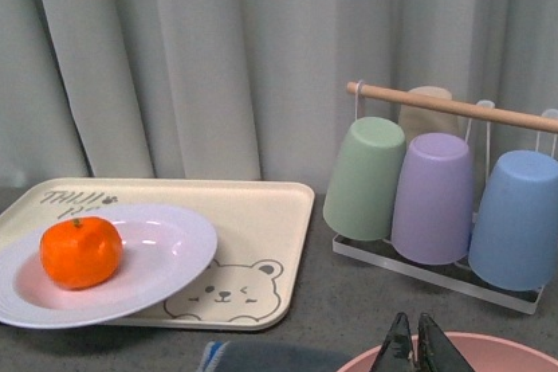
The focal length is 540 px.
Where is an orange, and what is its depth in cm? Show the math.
Position in the image: (81, 247)
Edges: (72, 220), (91, 285)
Apparent size = sqrt((91 - 72)^2 + (285 - 220)^2) = 68 px
True size ≈ 6.8 cm
Distance from the camera = focal length * true size / apparent size = 540 * 6.8 / 68 = 54.0 cm
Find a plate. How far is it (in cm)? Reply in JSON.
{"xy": [171, 241], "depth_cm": 60.6}
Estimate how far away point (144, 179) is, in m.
0.735
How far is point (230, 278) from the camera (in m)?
0.570
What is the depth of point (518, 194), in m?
0.434
